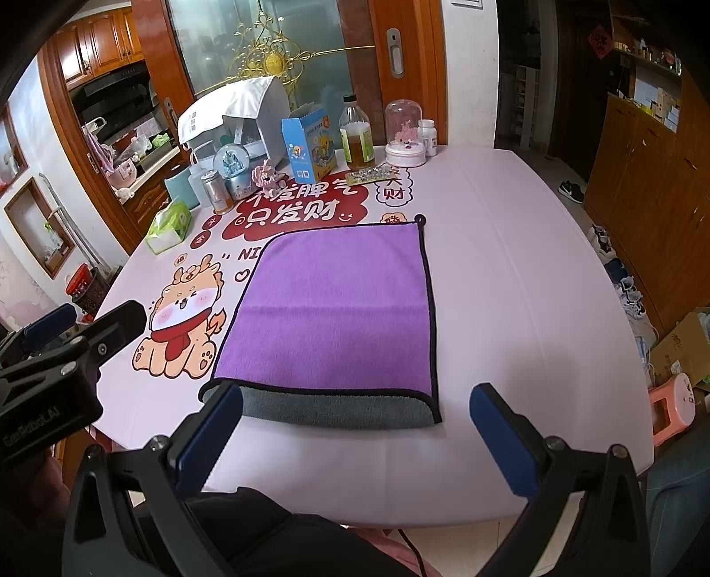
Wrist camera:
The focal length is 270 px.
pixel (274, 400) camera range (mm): 295
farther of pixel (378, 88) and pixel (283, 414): pixel (378, 88)
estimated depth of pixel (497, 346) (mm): 308
